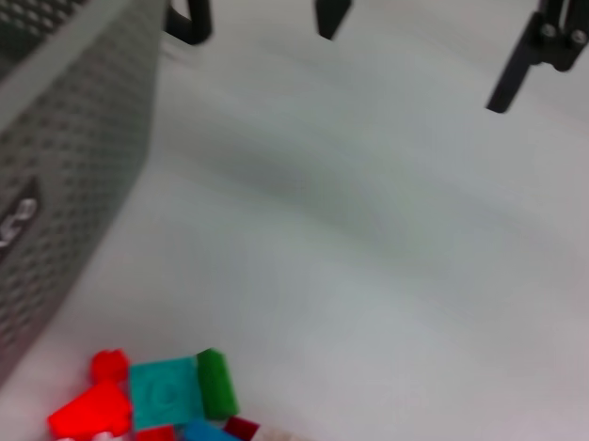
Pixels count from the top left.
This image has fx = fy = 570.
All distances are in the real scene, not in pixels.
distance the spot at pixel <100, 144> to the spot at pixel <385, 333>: 7.4 in
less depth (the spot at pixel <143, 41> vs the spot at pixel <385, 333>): The spot at pixel <143, 41>
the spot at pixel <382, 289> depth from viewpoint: 13.8 in
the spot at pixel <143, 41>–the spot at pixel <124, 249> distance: 4.6 in
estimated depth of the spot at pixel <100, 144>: 9.8 in
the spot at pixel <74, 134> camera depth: 8.6 in
